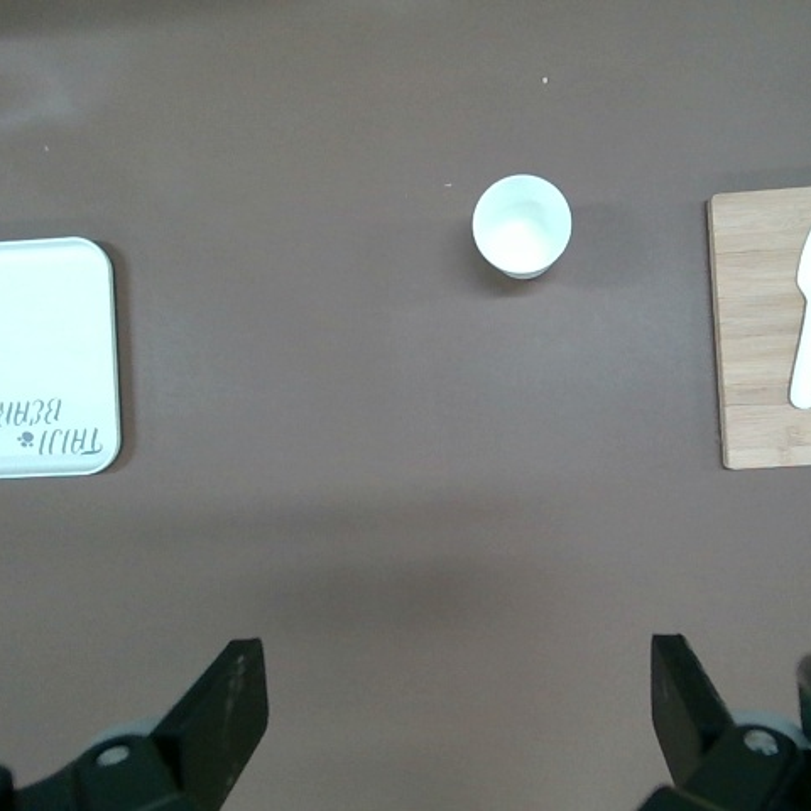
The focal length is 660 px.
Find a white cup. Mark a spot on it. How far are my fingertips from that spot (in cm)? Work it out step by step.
Where the fingertips would meet: at (457, 646), depth ≈ 16.4 cm
White cup: at (521, 223), depth ≈ 55.6 cm
Ahead = object depth − fingertip depth = 55.6 − 16.4 = 39.2 cm
Right of the fingertips ≈ 2.8 cm
Down from the fingertips ≈ -21.6 cm
Total distance = √(ahead² + right² + down²) = √(39.2² + 2.8² + (-21.6)²) = 44.8 cm
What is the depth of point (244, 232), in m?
0.600
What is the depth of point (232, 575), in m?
0.607
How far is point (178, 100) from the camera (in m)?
0.601
